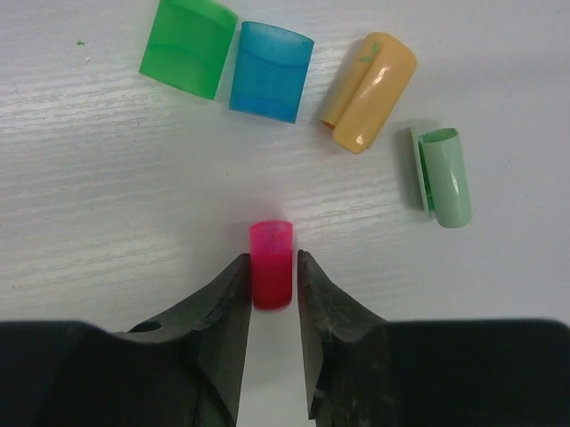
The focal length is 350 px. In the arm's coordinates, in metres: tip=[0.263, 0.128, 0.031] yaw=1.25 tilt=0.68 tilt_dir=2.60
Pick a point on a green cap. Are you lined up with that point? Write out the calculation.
Green cap: pixel (192, 31)
Going straight down, the gripper lands at: (274, 261)
Gap right in the image: about -0.027 m
Gap up in the image: about 0.087 m
Image right, in the arm's axes = (cos(yaw), sin(yaw)) = (cos(1.25), sin(1.25)) = (0.315, 0.949)
Image up, in the arm's axes = (-sin(yaw), cos(yaw)) = (-0.949, 0.315)
Move = gap right * image right + gap up * image up = -0.027 * (0.315, 0.949) + 0.087 * (-0.949, 0.315) = (-0.091, 0.002) m
Target = tip + move = (0.263, 0.128) + (-0.091, 0.002) = (0.172, 0.130) m
Length of the move = sqrt((-0.091)^2 + 0.002^2) = 0.091 m
Lined up (within 0.02 m)? 0.091 >= 0.02, so no
